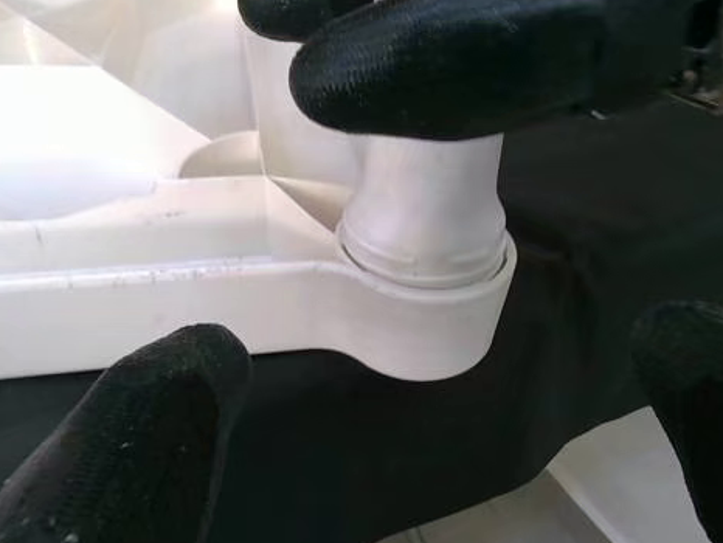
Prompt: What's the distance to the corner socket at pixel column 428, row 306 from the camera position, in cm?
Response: 21.0 centimetres

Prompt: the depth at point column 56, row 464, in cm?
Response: 6.5 centimetres

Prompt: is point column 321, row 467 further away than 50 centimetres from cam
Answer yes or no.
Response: no

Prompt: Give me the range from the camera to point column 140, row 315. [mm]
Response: 211 millimetres

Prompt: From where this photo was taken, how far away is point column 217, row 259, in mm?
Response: 211 millimetres

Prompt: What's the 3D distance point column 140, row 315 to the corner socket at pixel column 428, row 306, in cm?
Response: 9.4 centimetres

